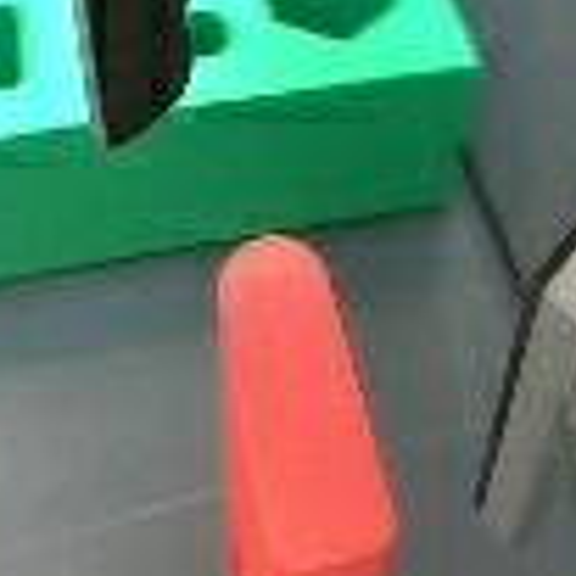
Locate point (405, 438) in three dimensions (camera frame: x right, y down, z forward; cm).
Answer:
(3.9, 3.8, 29.2)

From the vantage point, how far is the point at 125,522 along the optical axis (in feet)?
0.887

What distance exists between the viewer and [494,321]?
1.053 ft

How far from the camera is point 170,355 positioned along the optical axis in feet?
1.005

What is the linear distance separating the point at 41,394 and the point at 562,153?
0.639 feet

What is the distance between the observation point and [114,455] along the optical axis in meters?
0.283

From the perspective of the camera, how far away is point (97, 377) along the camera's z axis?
0.983 feet

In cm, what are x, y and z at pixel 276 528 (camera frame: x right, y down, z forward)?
(-0.2, 3.3, 15.6)

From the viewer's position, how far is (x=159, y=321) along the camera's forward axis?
1.030 feet

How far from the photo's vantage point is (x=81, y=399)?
29.4cm

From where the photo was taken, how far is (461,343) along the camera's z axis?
0.315 m

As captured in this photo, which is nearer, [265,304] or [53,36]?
[265,304]

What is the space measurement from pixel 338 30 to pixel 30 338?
0.521 feet

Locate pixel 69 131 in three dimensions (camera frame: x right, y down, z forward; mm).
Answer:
(-71, -38, 291)

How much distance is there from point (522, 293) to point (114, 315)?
15.0 cm

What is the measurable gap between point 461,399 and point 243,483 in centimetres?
14.0

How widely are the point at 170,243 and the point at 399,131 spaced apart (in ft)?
0.293

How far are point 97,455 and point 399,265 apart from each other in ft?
0.411

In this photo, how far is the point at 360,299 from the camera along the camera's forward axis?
1.061 ft
